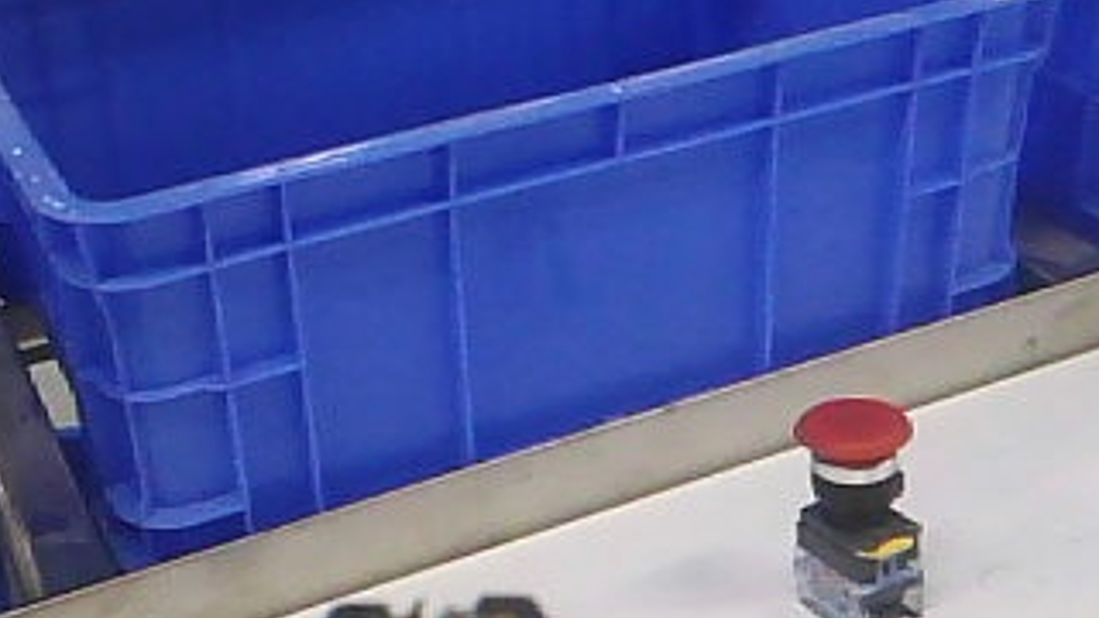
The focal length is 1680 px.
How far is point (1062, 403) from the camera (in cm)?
72.9
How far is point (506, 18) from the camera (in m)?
0.94
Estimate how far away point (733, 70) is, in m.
0.64
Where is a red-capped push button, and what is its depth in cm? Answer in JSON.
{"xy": [846, 430], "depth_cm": 57.4}
